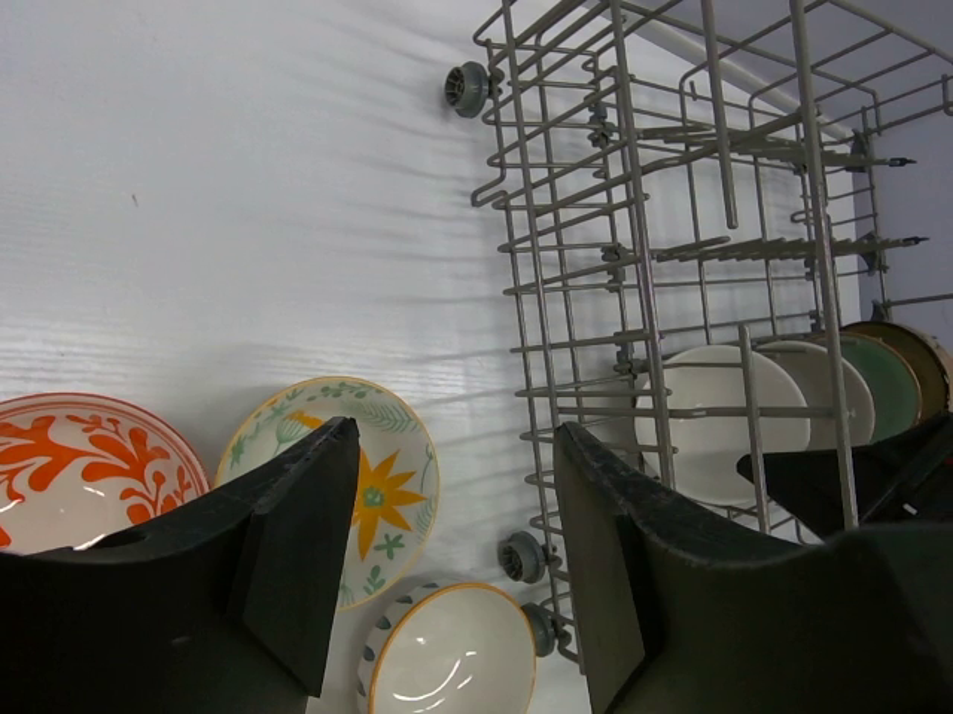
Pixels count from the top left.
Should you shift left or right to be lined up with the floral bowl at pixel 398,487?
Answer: To bring the tool in line with the floral bowl at pixel 398,487, nudge it left.
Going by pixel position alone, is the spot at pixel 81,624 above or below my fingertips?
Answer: In the image, the spot at pixel 81,624 is below the fingertips.
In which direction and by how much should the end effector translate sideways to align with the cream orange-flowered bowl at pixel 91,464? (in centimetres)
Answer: The off-center distance of the cream orange-flowered bowl at pixel 91,464 from the gripper centerline is 17.7 centimetres to the left.
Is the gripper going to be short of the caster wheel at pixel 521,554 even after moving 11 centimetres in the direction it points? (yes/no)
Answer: No.
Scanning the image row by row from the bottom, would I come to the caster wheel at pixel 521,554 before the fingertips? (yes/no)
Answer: Yes.
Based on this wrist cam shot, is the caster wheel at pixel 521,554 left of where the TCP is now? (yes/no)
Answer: No.
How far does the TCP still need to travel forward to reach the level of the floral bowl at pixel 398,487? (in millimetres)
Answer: Depth-wise, along the approach, the floral bowl at pixel 398,487 lies in front of the fingers by 77 millimetres.
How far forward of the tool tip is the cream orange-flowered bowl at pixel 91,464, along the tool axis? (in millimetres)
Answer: Measured along the approach axis, the fingertips are short of the cream orange-flowered bowl at pixel 91,464 by 53 millimetres.
